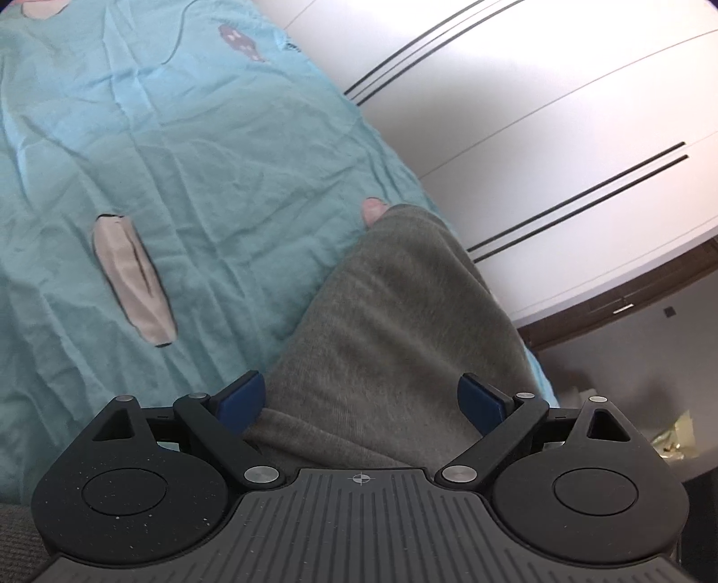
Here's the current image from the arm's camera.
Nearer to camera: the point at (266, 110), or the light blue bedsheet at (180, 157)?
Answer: The light blue bedsheet at (180, 157).
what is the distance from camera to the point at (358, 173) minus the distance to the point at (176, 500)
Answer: ~12.6 in.
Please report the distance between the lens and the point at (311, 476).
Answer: ~2.4 in.
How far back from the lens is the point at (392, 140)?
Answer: ~46.1 in.
